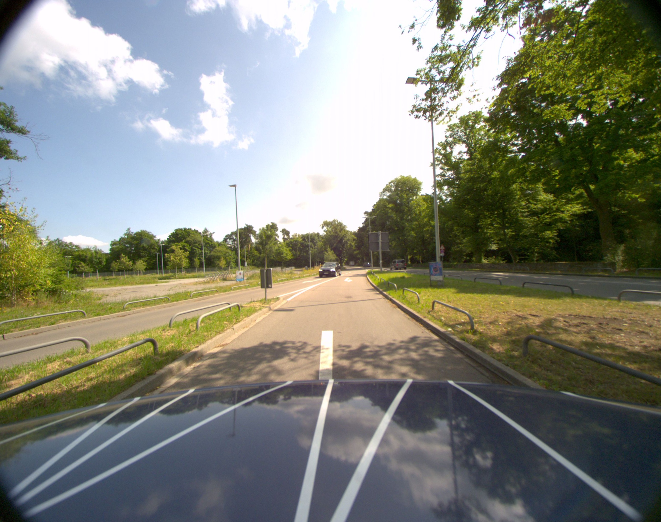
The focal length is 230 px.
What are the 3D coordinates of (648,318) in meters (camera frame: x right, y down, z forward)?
(6.64, 1.16, 4.87)

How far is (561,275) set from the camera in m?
16.9

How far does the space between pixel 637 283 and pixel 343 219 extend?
5657 centimetres

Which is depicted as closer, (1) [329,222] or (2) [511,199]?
(2) [511,199]

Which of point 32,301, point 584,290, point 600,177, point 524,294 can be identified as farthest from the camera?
point 600,177

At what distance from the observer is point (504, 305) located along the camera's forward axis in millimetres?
6700

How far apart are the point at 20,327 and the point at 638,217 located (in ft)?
162

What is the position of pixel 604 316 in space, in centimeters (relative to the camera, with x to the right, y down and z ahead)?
(605, 118, 515)

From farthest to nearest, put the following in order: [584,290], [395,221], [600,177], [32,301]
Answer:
1. [395,221]
2. [600,177]
3. [32,301]
4. [584,290]

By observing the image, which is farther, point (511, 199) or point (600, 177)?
point (511, 199)

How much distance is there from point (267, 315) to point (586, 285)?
49.0 feet

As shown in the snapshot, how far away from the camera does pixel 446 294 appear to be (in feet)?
30.4

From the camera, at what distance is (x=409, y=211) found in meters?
54.8

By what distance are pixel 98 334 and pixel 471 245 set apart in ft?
124

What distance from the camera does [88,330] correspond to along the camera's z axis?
707 centimetres

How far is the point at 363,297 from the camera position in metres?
11.0

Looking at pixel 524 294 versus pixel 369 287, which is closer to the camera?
pixel 524 294

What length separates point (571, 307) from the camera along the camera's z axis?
6.33 m

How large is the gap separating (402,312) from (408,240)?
47.5 m

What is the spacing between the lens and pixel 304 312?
793 cm

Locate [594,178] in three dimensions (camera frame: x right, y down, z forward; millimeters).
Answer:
(21107, -6823, 18674)

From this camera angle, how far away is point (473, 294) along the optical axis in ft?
30.0

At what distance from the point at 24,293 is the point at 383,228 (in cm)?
6542
